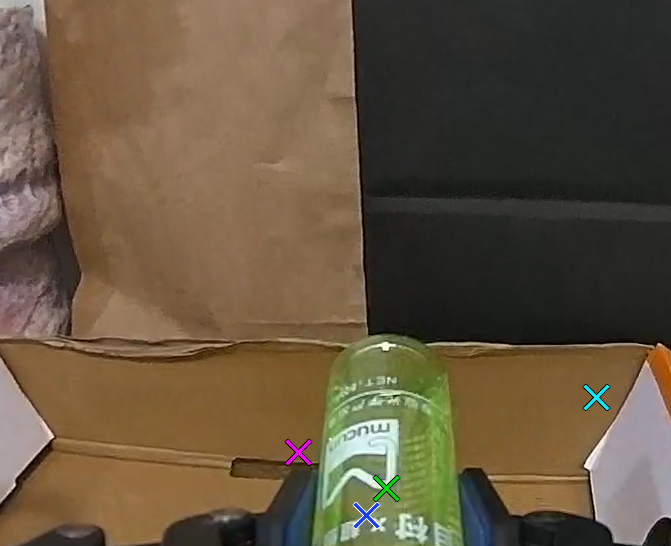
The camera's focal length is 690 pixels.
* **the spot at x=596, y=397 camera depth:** 27.3 centimetres
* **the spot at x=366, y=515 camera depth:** 11.7 centimetres
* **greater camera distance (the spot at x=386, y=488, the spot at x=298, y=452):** the spot at x=298, y=452
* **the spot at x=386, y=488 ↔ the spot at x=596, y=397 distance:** 18.1 centimetres
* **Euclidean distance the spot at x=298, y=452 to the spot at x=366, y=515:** 20.7 centimetres
